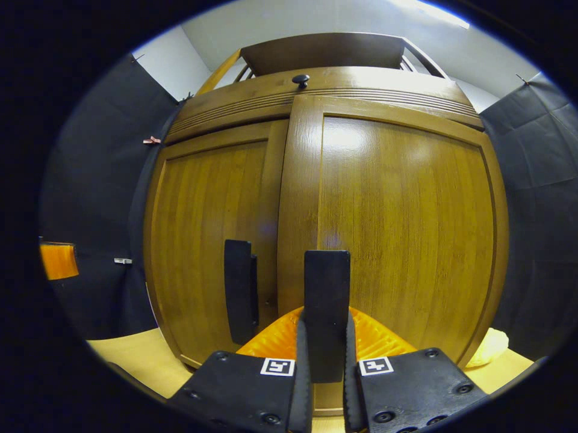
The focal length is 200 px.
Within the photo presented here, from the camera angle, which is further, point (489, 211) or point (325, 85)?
point (325, 85)

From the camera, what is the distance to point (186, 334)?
0.786ft

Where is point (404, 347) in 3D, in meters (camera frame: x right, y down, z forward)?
(0.054, 0.076, 0.062)

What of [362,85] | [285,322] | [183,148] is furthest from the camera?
[183,148]

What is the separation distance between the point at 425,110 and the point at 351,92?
0.366 feet

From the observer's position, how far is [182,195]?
0.882 feet

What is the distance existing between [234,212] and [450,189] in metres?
0.25

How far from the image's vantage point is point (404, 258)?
14.8cm

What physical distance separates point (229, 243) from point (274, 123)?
18.6 cm

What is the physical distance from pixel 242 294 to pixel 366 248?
5.19 inches

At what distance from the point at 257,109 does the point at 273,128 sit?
62mm

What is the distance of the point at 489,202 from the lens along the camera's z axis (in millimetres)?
130

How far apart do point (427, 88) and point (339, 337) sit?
38.4cm

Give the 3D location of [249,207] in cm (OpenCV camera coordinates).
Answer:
(-4.8, -1.3, 22.9)

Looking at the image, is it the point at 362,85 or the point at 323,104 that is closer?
the point at 323,104

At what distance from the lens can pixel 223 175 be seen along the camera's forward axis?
9.84 inches

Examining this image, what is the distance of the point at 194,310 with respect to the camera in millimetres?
237

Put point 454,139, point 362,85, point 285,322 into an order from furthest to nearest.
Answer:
point 362,85 → point 454,139 → point 285,322

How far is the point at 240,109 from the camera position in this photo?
0.873 feet

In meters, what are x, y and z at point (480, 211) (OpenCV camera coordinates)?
(0.207, -0.008, 0.132)

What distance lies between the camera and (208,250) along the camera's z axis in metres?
0.24

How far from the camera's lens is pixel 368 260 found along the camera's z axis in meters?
0.15

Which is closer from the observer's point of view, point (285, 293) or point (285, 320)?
point (285, 320)
